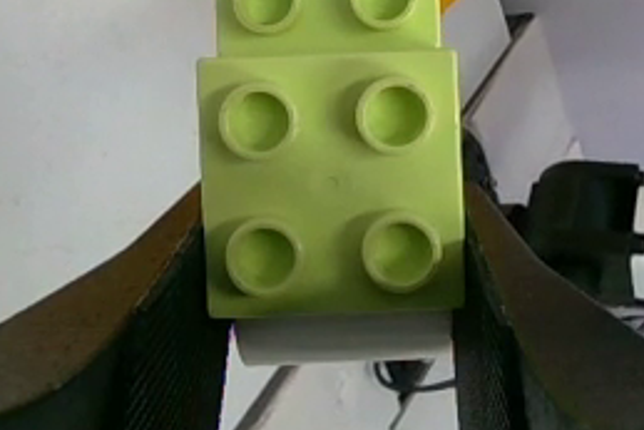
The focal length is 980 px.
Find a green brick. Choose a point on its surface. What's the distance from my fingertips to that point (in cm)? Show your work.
Where the fingertips would meet: pixel (343, 194), depth ~ 14.9 cm
Green brick: pixel (331, 152), depth ~ 12.2 cm
Forward = object depth - fingertip depth = 12.2 - 14.9 = -2.7 cm
Right of the fingertips ~ 0.0 cm
Down from the fingertips ~ -0.8 cm
Distance = sqrt(forward**2 + right**2 + down**2) = sqrt((-2.7)**2 + 0.0**2 + (-0.8)**2) = 2.8 cm
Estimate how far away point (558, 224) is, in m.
0.582
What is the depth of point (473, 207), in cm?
13.3
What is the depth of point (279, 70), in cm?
12.2
